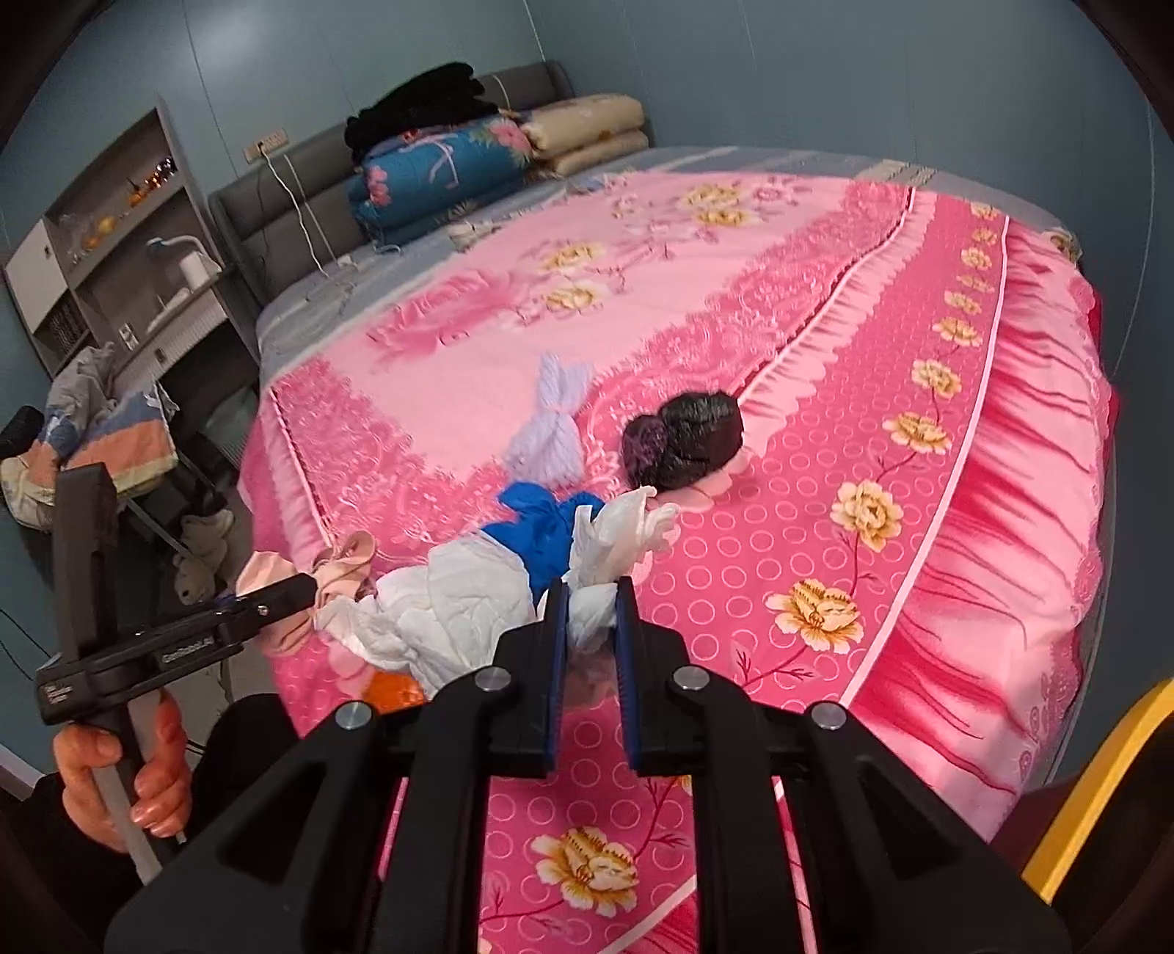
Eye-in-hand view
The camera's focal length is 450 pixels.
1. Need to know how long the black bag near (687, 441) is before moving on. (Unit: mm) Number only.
83
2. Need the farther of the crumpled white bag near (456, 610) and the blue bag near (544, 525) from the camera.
blue bag
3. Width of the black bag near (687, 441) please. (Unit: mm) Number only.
55
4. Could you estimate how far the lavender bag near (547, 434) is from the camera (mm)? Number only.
326
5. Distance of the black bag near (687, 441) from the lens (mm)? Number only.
268
